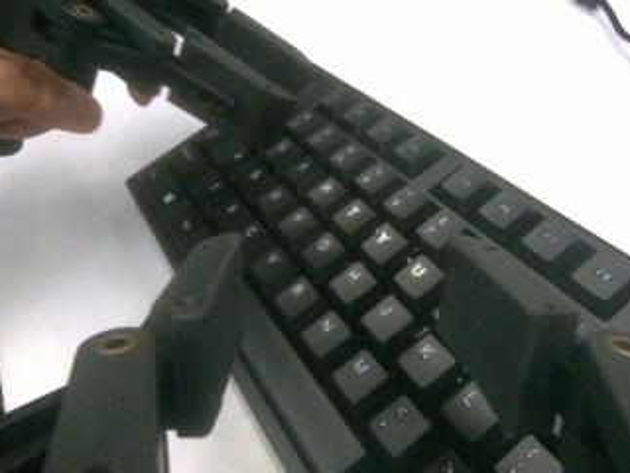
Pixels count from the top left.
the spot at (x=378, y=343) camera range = 14 centimeters
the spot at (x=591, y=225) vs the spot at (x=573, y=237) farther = the spot at (x=591, y=225)
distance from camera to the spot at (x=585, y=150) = 19 centimeters
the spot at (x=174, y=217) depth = 20 centimeters
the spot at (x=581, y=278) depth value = 14 centimeters
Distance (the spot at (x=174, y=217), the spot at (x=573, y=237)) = 17 centimeters
